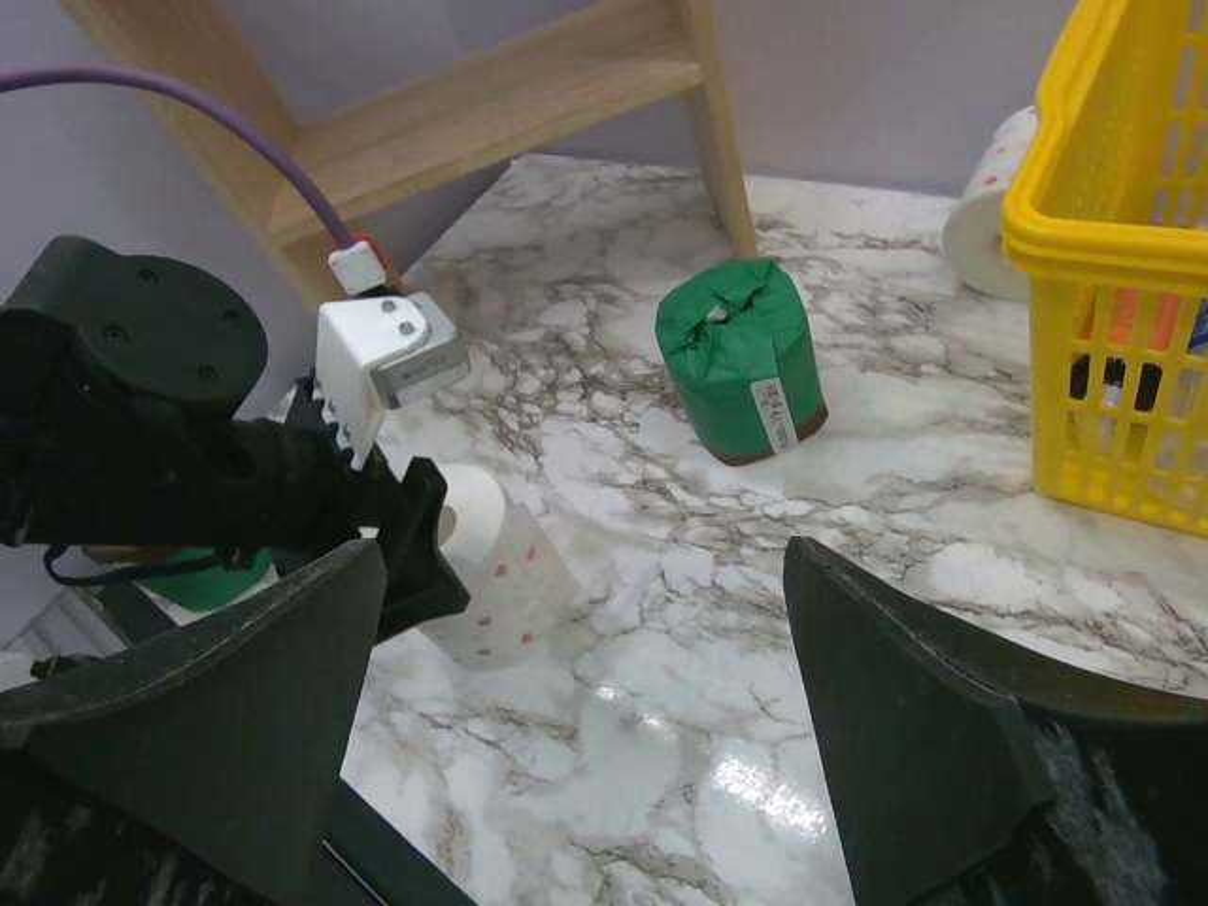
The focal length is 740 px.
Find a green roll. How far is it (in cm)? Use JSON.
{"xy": [731, 331], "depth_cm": 49.9}
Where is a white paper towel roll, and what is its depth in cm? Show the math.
Pixel: (971, 231)
Opposite edges: (984, 291), (993, 137)
Size in pixels = √((993 - 984)² + (291 - 137)²) = 154 px
True size ≈ 12.3 cm
Distance from the camera = focal length × true size / size in pixels = 740 × 12.3 / 154 = 59.1 cm
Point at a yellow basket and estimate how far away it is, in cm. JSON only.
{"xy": [1125, 187], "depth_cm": 51.5}
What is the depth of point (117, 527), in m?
0.269
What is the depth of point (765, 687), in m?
0.474
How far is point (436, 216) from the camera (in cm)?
95.5
